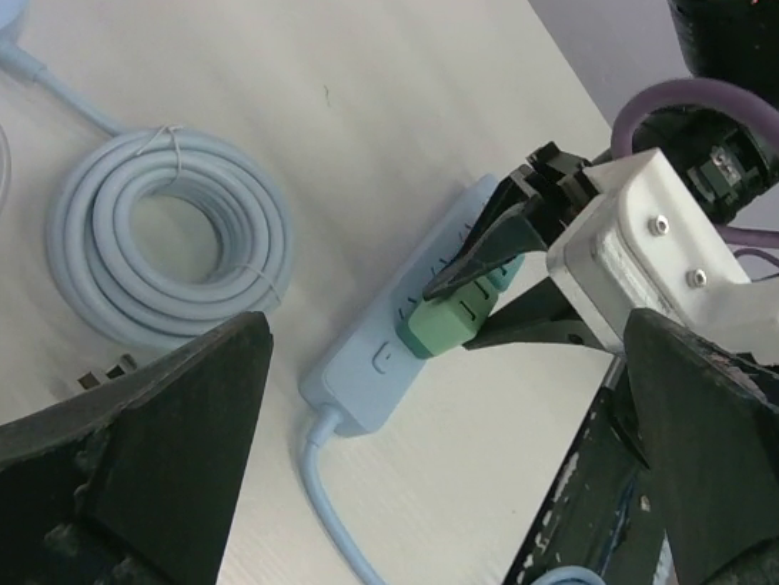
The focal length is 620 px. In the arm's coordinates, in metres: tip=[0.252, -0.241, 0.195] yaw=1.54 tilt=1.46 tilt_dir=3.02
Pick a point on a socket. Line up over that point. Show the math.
Socket: pixel (358, 381)
Where the gripper would land: (178, 457)
Gap right in the image ≈ 0.075 m
Gap up in the image ≈ 0.044 m
Image right, in the arm's axes = (cos(yaw), sin(yaw)) = (cos(1.54), sin(1.54)) = (0.031, 1.000)
Image up, in the arm's axes = (-sin(yaw), cos(yaw)) = (-1.000, 0.031)
Move = gap right * image right + gap up * image up = 0.075 * (0.031, 1.000) + 0.044 * (-1.000, 0.031) = (-0.042, 0.076) m
New position = tip + move = (0.252, -0.241) + (-0.042, 0.076) = (0.210, -0.165) m
Length of the move = sqrt((-0.042)^2 + 0.076^2) = 0.087 m
Lined up before moving (within 0.02 m)? 0.087 >= 0.02, so no
